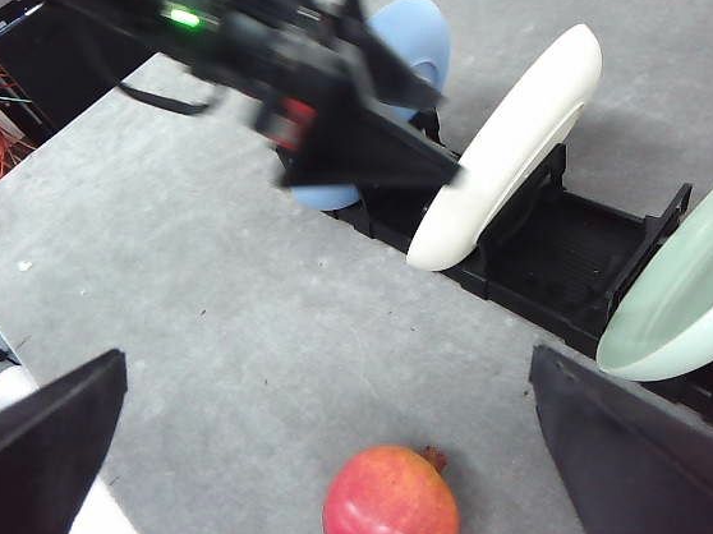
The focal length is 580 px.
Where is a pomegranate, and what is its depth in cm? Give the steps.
Location: (390, 491)
Edge pixels: (327, 490), (450, 490)
Apparent size = 450 - 327 = 123 px
Actual size ≈ 7.2 cm
Depth = focal length × actual size / apparent size = 580 × 7.2 / 123 = 34.0 cm
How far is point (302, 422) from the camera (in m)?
0.448
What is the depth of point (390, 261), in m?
0.520
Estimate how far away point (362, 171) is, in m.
0.284
